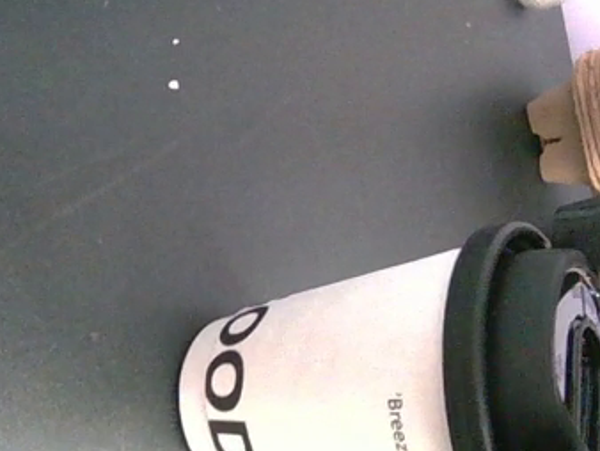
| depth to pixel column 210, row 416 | 8.4 inches |
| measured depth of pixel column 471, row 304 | 6.3 inches |
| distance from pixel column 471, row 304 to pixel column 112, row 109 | 5.3 inches |
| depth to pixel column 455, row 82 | 17.8 inches |
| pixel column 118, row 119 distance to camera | 9.1 inches |
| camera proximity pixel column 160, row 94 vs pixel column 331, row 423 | pixel column 331, row 423 |
